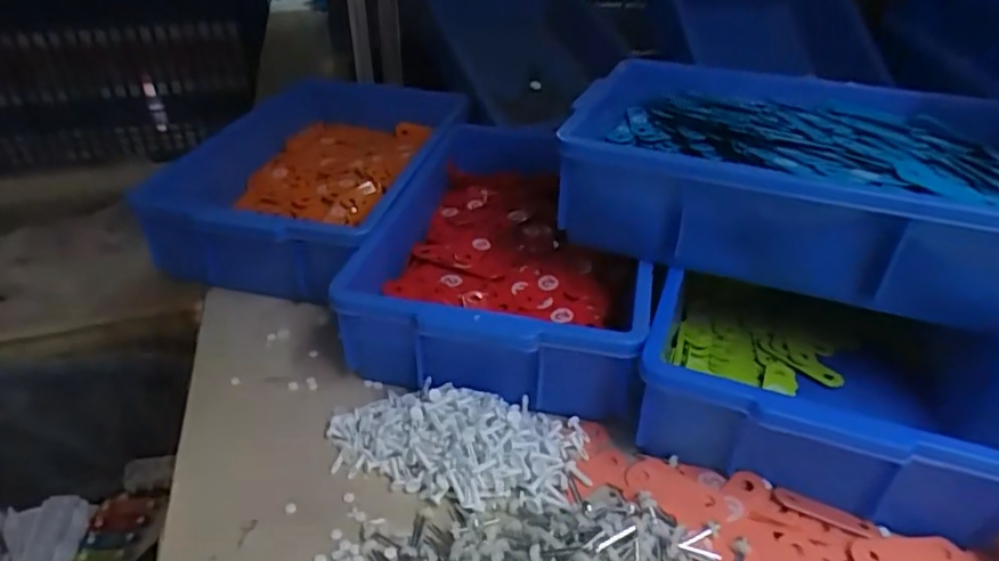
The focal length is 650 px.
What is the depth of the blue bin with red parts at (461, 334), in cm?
62.1
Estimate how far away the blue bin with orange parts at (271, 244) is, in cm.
69.8
